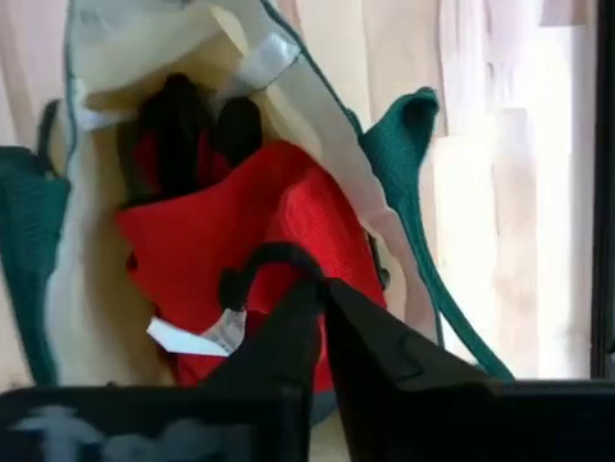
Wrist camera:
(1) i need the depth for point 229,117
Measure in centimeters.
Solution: Estimated at 17.0 cm.
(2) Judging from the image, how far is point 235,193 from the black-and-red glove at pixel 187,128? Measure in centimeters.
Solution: They're about 5.3 cm apart.
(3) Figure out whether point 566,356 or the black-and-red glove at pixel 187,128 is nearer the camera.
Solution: The black-and-red glove at pixel 187,128 sits closer.
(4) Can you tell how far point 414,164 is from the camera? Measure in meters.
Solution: Looks like 0.146 m.
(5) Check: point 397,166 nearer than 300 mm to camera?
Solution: Yes.
